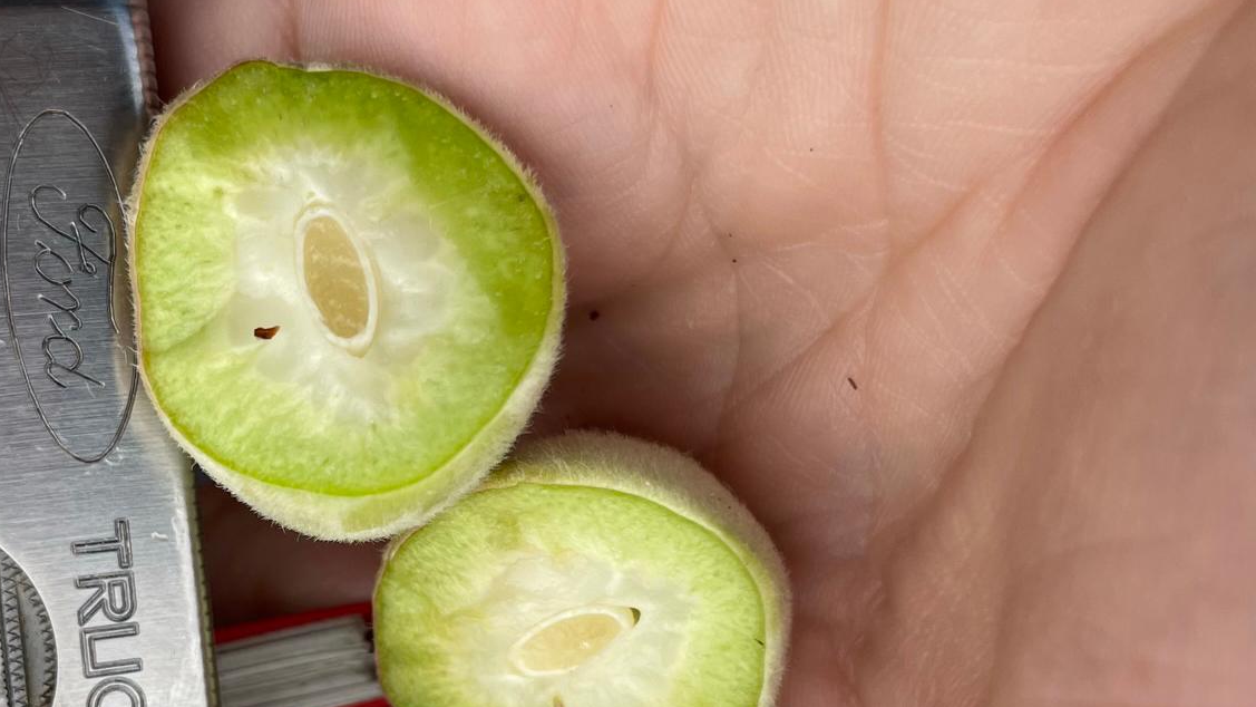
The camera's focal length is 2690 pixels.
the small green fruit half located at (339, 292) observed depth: 0.17 meters
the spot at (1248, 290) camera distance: 0.14 meters
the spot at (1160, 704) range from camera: 0.14 meters
